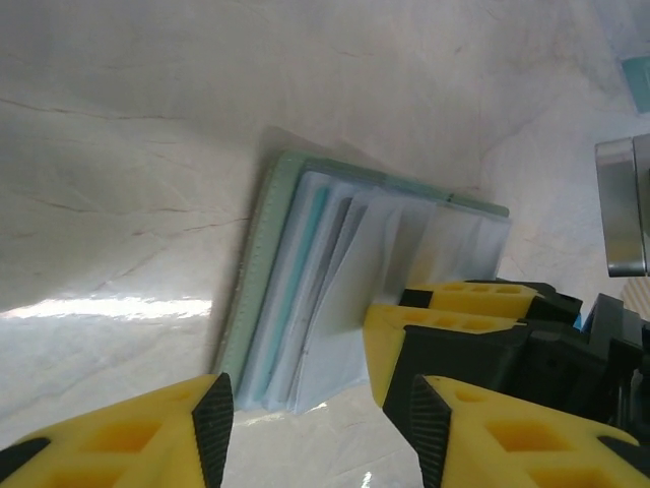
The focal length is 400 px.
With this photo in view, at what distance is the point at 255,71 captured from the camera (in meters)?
0.12

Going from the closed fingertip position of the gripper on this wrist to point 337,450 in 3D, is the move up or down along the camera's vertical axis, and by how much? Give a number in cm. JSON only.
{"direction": "down", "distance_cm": 8.3}

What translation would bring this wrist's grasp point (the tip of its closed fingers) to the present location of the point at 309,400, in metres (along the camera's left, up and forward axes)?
(0.005, -0.030, 0.076)

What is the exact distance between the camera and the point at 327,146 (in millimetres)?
142

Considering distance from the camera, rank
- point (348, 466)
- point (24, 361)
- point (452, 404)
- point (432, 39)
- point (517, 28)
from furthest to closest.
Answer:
point (348, 466), point (517, 28), point (432, 39), point (24, 361), point (452, 404)

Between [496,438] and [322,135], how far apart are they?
104 mm

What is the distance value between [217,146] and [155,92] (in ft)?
0.07

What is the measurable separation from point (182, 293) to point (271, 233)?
0.114ft

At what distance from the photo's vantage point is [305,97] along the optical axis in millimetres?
129

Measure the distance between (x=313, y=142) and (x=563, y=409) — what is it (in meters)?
0.11

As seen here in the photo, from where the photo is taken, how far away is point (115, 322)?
118 millimetres

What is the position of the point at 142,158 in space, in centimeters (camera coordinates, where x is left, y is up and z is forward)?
(4.7, 2.3, 10.5)

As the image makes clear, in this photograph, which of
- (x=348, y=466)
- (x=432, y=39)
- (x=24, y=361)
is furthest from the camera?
(x=348, y=466)

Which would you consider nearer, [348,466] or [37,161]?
[37,161]

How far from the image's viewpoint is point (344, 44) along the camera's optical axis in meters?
0.13

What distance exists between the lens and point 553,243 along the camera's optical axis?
1.033ft

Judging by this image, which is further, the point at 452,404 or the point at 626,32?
the point at 626,32

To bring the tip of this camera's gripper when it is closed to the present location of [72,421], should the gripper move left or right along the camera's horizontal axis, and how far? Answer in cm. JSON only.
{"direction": "left", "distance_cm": 4.2}

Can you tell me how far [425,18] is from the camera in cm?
14.7

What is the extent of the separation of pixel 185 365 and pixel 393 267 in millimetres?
94

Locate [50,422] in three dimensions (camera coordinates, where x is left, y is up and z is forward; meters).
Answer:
(0.080, -0.053, 0.117)

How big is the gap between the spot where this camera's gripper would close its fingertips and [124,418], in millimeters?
43

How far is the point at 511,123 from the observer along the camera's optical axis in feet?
0.69

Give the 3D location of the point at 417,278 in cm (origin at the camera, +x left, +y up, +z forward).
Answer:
(-4.8, -1.6, 19.5)

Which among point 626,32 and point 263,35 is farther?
point 626,32

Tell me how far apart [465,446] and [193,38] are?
109mm

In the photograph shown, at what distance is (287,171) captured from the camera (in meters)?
0.13
